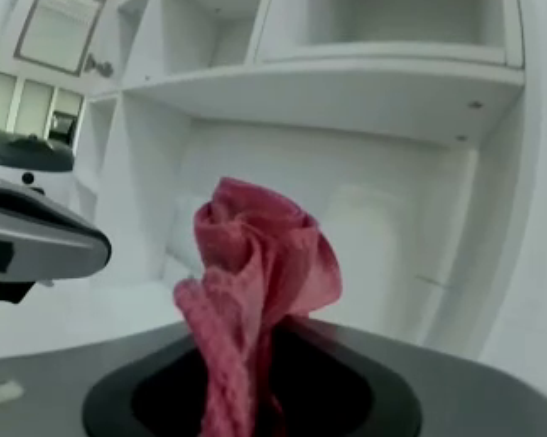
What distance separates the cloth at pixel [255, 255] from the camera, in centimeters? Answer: 9.7 cm
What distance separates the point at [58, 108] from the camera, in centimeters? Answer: 530.0 cm
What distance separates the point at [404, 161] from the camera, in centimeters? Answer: 41.5 cm
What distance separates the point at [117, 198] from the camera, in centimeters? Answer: 56.5 cm
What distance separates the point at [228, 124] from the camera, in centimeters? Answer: 62.2 cm
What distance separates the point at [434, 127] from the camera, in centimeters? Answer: 30.2 cm
